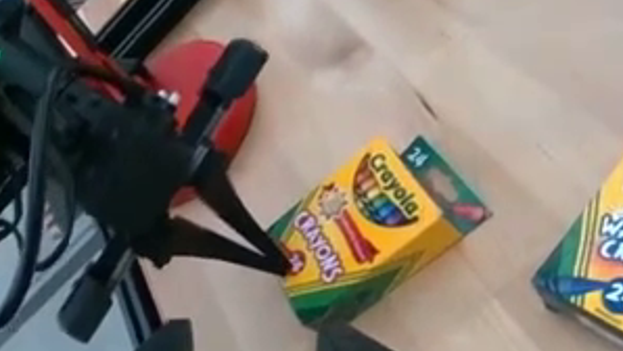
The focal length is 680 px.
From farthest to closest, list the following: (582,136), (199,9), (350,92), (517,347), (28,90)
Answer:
1. (199,9)
2. (350,92)
3. (582,136)
4. (517,347)
5. (28,90)

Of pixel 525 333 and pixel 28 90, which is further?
pixel 525 333

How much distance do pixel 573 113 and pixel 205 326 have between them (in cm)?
25.2

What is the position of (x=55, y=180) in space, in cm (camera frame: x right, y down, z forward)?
(-11.7, 0.2, 29.8)

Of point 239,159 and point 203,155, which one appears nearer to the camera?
point 203,155

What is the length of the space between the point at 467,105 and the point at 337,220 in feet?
0.337

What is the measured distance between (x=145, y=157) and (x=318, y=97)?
214 mm

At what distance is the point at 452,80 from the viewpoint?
17.13 inches

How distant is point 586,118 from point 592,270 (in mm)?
99

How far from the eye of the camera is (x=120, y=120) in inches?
11.63

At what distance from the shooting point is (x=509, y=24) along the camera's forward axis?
1.421 ft

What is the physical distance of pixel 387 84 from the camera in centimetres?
46.2

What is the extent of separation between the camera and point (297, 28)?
54.2 centimetres

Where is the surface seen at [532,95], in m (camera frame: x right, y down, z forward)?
(0.118, -0.043, 0.399)

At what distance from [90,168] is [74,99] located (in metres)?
0.035

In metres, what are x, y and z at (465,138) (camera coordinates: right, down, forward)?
(0.085, -0.020, 0.409)

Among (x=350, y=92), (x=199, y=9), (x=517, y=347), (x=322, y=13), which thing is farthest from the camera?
(x=199, y=9)

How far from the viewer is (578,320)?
32.6 cm

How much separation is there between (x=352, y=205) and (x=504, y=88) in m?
0.109

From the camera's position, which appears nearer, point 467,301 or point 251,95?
point 467,301

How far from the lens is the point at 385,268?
0.368 metres

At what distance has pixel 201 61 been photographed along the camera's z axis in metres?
0.543

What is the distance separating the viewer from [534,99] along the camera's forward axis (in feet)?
1.305
